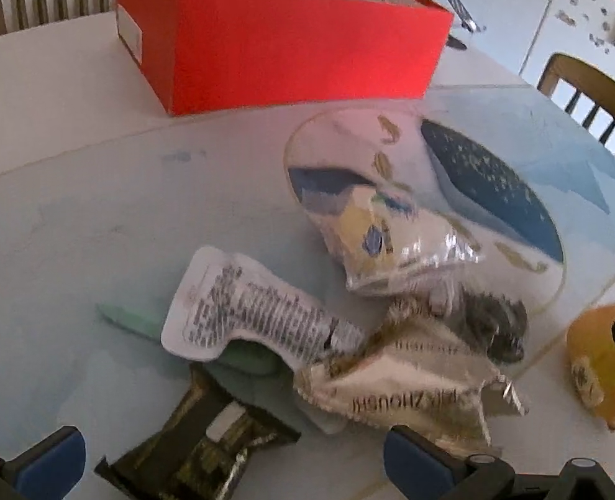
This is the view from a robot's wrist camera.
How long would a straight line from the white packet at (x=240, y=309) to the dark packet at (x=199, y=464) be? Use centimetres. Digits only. 8.1
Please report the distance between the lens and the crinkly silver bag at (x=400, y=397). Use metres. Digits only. 0.198
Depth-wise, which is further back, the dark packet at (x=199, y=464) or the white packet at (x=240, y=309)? white packet
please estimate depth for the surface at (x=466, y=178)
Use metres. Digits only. 0.400
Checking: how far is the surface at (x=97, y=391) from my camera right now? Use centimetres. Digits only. 20.6
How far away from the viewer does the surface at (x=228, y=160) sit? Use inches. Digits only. 13.5
